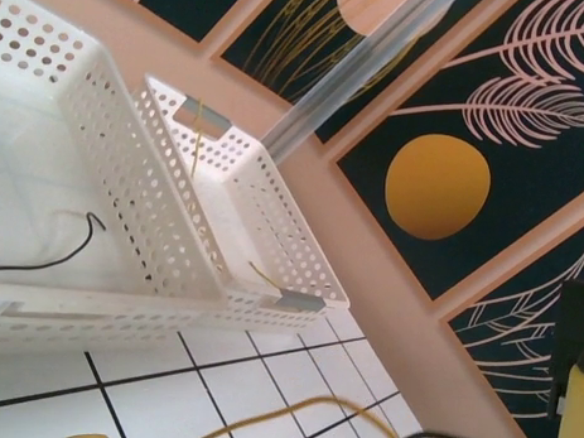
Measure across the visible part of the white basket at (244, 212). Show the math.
Actual size ≈ 32.0 cm
Opposite edges: (150, 77), (286, 329)
Size in the image = sqrt((286 - 150)^2 + (329 - 77)^2) = 286 px
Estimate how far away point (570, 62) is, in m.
0.755
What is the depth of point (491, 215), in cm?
79.9
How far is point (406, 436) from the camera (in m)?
0.701
